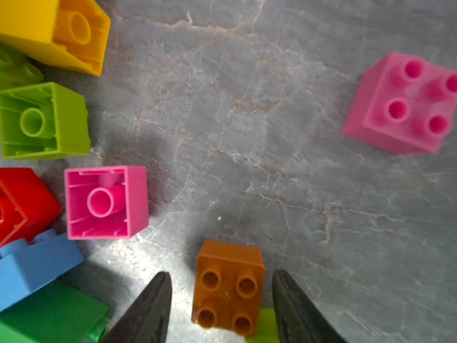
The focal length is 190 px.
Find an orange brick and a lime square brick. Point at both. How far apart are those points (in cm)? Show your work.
Orange brick: at (229, 266), depth ≈ 8.7 cm
Lime square brick: at (42, 112), depth ≈ 9.5 cm
Gap across the image ≈ 11.4 cm
Depth gap = 9.5 - 8.7 = 0.8 cm
Total distance = √(gap across the image² + depth gap²) = √(11.4² + 0.8²) = 11.4 cm
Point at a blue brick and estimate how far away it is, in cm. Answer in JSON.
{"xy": [12, 274], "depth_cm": 8.8}
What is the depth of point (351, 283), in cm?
10.3
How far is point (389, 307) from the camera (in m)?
0.10
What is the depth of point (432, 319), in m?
0.10
